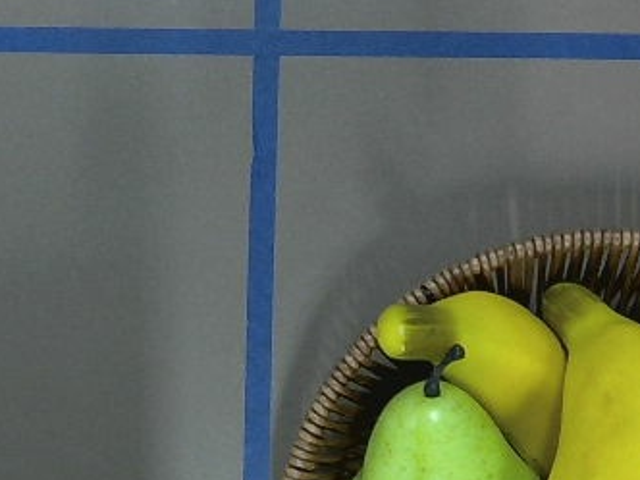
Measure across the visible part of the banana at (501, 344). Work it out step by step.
True span: about 3.5 cm
Edges: (466, 390), (529, 309)
Apparent span = sqrt((529 - 466)^2 + (390 - 309)^2) = 103 px
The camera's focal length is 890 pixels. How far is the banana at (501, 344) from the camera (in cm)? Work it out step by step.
Distance = focal length * true span / apparent span = 890 * 3.5 / 103 = 30.2 cm
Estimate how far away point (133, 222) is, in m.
0.348
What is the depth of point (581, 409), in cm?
25.8
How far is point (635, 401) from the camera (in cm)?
24.7
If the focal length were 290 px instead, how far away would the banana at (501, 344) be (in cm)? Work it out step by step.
Distance = focal length * true span / apparent span = 290 * 3.5 / 103 = 9.9 cm
